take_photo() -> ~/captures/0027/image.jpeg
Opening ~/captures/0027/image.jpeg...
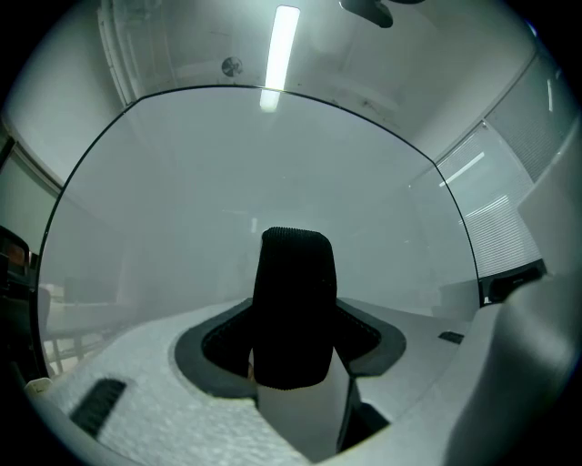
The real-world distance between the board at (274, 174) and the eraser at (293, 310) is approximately 13.4 centimetres.
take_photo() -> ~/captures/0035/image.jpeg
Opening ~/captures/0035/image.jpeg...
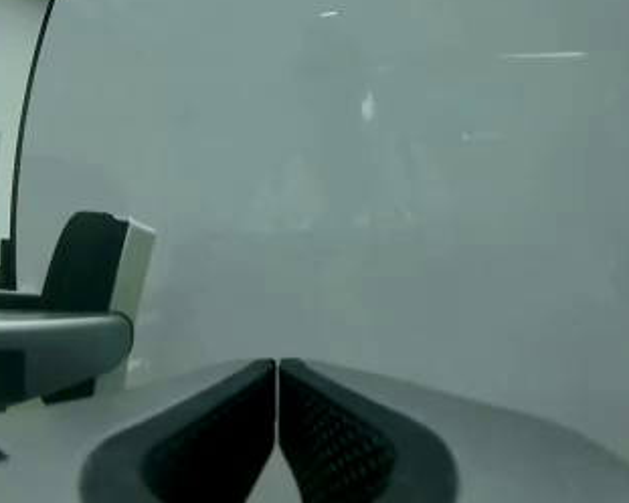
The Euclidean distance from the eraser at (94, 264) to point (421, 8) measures 27.3 centimetres.
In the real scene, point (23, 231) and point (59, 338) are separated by 40.5 centimetres, point to point.
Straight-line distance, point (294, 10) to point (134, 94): 18.4 centimetres.
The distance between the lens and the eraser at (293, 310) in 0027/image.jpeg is 9.2 centimetres.
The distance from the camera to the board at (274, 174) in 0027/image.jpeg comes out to 14.4 centimetres.
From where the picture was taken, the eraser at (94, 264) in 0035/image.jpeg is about 12.7 centimetres away.
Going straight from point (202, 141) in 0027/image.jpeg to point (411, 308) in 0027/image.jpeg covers 34.0 centimetres.
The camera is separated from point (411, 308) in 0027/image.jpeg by 12.6 centimetres.
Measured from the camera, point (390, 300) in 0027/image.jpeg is 12.3 centimetres away.
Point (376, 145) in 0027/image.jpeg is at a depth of 25.5 centimetres.
